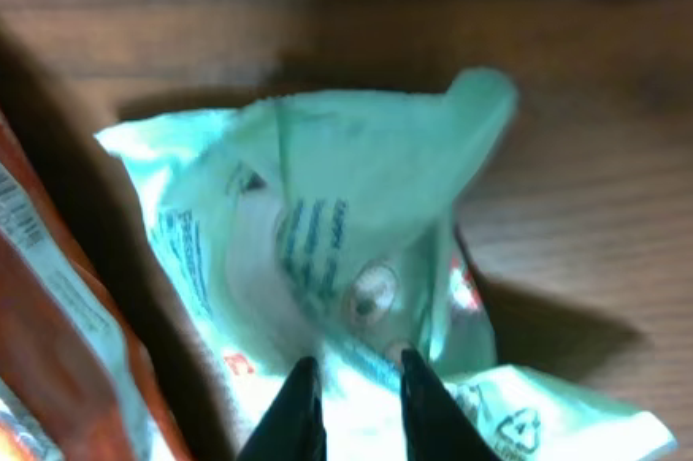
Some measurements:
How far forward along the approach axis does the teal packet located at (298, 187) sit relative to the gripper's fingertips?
18 mm
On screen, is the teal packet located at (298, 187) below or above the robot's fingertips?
above
